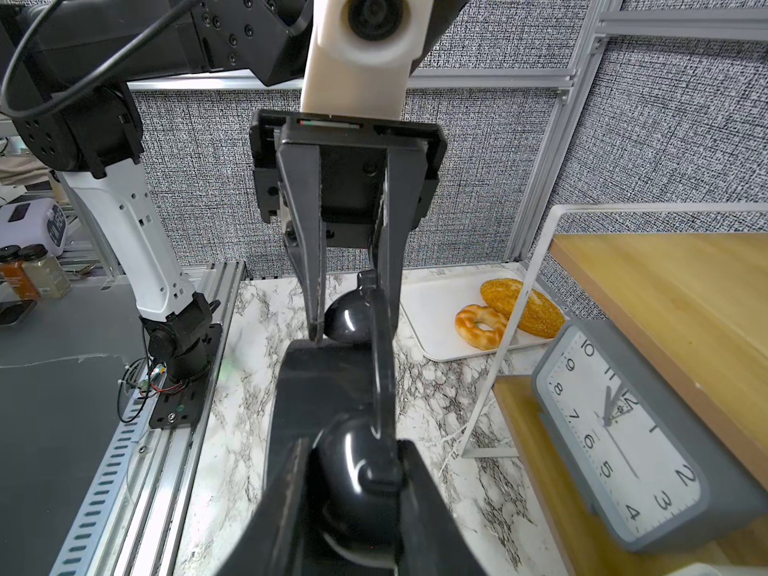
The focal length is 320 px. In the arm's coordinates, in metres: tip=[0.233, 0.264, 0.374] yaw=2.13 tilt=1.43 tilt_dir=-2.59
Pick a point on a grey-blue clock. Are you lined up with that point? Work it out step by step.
Grey-blue clock: pixel (620, 429)
Going straight down, the gripper lands at: (353, 463)
Offset right in the picture ≈ 0.216 m
Offset up in the picture ≈ 0.097 m
Picture right, in the arm's axes = (cos(yaw), sin(yaw)) = (cos(2.13), sin(2.13)) = (-0.531, 0.848)
Picture up, in the arm's axes = (-sin(yaw), cos(yaw)) = (-0.848, -0.531)
Move = offset right × picture right + offset up × picture up = 0.216 × (-0.531, 0.848) + 0.097 × (-0.848, -0.531) = (-0.197, 0.132) m
Target = tip + move = (0.233, 0.264) + (-0.197, 0.132) = (0.036, 0.396) m
Distance to move = √((-0.197)² + 0.132²) = 0.237 m
Lined up (within 0.02 m)? 0.237 ≥ 0.02, so no
